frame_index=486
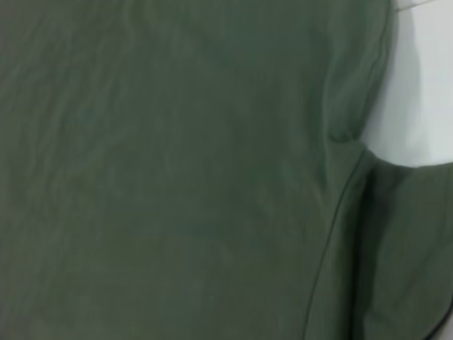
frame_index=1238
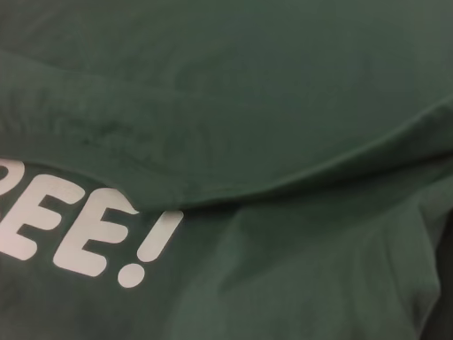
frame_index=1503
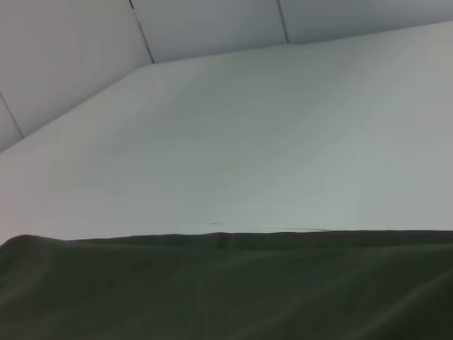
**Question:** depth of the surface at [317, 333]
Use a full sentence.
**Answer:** The estimated depth of the surface at [317, 333] from the camera is 0.352 m.

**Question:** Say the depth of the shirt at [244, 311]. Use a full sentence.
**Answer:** In this image, the depth of the shirt at [244, 311] is roughly 0.398 m.

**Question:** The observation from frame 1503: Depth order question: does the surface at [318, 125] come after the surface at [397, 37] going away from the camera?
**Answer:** no

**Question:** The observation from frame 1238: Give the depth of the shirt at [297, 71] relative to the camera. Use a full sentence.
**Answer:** The scene depth at the shirt at [297, 71] is 0.356 m.

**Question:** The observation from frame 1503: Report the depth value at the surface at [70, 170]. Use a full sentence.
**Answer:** Relative to the camera, the surface at [70, 170] sits at a depth of 0.807 m.

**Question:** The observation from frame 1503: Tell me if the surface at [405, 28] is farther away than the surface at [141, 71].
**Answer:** no

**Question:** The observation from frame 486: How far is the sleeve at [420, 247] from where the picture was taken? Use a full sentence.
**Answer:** Looking through the camera, the sleeve at [420, 247] is about 0.224 m away.

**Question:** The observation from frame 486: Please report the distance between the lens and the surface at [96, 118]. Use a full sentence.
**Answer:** The distance between the lens and the surface at [96, 118] is 0.404 m.

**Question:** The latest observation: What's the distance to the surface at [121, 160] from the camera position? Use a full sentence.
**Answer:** The surface at [121, 160] is at a depth of 0.775 m.

